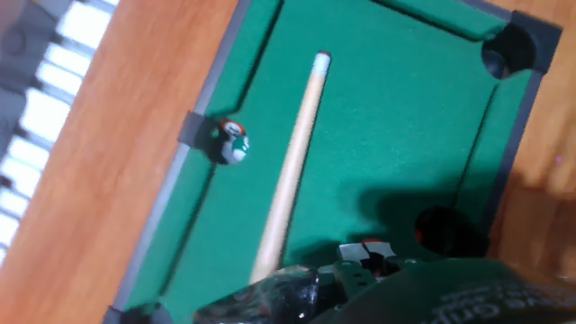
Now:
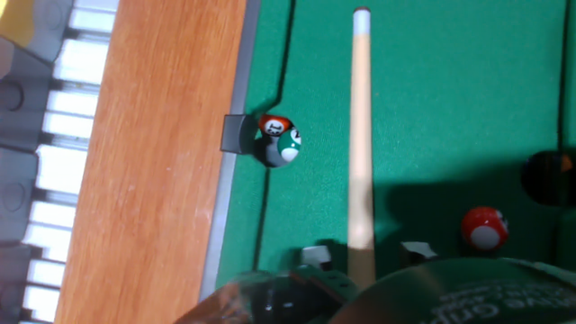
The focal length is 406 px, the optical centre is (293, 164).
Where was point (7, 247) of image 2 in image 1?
out of view
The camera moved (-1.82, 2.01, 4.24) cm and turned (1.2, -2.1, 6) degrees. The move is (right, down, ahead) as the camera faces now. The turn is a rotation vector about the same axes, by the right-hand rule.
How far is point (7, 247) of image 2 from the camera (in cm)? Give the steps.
Match in image 1: out of view, so can't triangulate
Depth ≈ 30.1 cm
